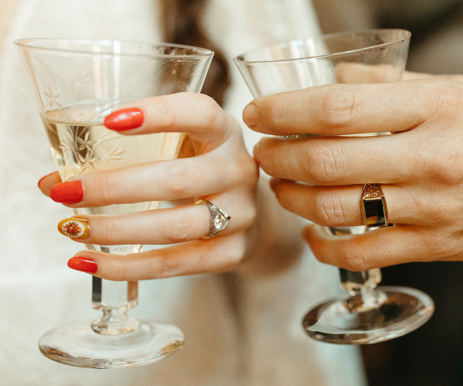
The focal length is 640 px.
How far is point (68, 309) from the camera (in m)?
0.379
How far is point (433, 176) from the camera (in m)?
0.270
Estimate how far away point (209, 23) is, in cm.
37.7
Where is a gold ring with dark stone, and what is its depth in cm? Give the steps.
Pixel: (374, 206)
Endpoints: (370, 183), (377, 226)
Size in pixels = sqrt((377 - 370)^2 + (226 - 183)^2) = 44 px
True size ≈ 1.9 cm
Depth = focal length * true size / size in pixels = 640 * 1.9 / 44 = 27.6 cm
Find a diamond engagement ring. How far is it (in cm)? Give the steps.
Pixel: (215, 218)
Endpoints: (207, 200), (219, 231)
Size in pixels = sqrt((219 - 207)^2 + (231 - 200)^2) = 33 px
True size ≈ 1.5 cm
Depth = focal length * true size / size in pixels = 640 * 1.5 / 33 = 29.1 cm
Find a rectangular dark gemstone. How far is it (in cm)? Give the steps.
Pixel: (374, 212)
Endpoints: (371, 199), (378, 226)
Size in pixels = sqrt((378 - 371)^2 + (226 - 199)^2) = 28 px
True size ≈ 1.2 cm
Depth = focal length * true size / size in pixels = 640 * 1.2 / 28 = 27.4 cm
